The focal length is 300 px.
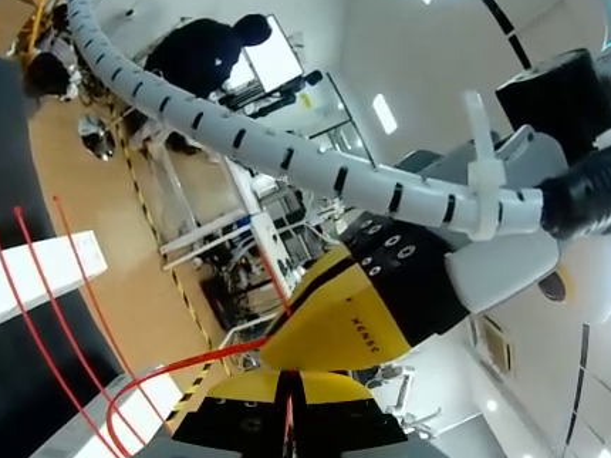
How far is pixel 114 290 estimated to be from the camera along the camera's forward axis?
1.337 m

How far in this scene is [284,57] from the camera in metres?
2.026

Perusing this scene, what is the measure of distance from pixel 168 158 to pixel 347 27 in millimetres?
3521

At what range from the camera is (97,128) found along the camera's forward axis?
1.611 meters

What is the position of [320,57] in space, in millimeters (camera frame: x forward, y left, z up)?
(4827, -303, 3115)

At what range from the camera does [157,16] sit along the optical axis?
2025mm

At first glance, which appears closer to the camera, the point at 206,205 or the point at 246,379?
the point at 246,379

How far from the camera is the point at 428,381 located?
4.463 m

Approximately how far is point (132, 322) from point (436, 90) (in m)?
3.138

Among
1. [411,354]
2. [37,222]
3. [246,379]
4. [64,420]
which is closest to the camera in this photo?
[246,379]

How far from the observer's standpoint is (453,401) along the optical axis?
4477 mm

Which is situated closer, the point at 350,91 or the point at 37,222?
the point at 37,222

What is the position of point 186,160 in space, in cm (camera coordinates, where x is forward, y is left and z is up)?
(312.7, 132.4, 78.3)

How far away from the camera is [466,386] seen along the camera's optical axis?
4458 mm

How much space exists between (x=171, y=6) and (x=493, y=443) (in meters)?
7.575

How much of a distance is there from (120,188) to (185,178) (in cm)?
122.6

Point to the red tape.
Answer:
[169,369]

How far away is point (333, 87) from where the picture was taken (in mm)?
5577
